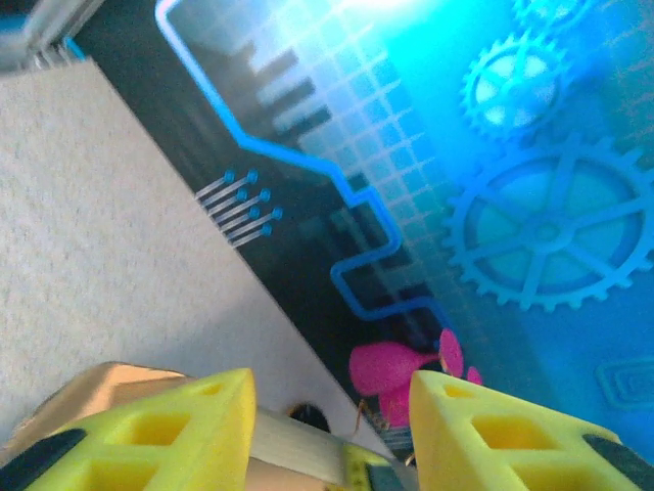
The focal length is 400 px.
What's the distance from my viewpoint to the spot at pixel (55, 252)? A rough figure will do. Roughly 484 mm from the viewpoint.
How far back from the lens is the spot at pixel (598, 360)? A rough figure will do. 649 mm from the camera.
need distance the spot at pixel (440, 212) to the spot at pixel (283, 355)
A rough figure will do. 398 mm or so.
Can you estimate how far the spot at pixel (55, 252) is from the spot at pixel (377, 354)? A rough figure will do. Around 488 mm.
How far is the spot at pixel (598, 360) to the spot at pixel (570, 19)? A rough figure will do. Somewhere around 521 mm.
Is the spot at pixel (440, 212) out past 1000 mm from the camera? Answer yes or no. No
